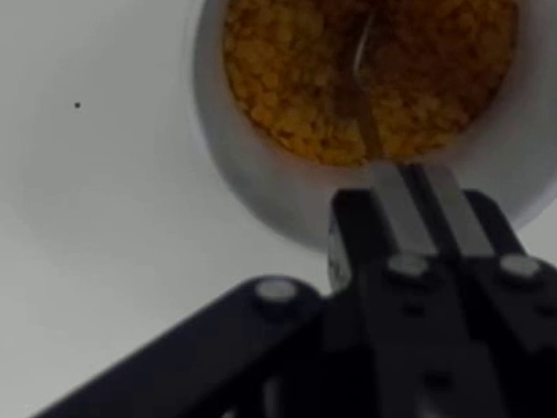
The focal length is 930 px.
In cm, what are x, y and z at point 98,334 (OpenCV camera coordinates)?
(-6.3, 4.3, 32.3)

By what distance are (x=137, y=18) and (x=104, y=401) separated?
0.202 meters

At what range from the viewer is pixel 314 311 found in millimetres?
119

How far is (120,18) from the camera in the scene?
0.930 ft

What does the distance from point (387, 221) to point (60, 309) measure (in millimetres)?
201

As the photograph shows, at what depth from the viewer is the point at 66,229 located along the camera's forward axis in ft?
1.013

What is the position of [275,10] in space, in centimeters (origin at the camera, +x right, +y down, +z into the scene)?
(-0.1, -4.9, 22.5)

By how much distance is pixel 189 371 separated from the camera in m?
0.106

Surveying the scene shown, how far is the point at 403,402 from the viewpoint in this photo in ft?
0.303

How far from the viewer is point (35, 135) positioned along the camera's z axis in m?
0.297

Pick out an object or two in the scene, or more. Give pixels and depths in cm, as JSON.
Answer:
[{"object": "thin metal utensil", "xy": [367, 123], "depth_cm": 23.6}]

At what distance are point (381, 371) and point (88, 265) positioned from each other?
229 millimetres

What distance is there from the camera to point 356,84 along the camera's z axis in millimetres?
233

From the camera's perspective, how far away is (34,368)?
32.8 cm
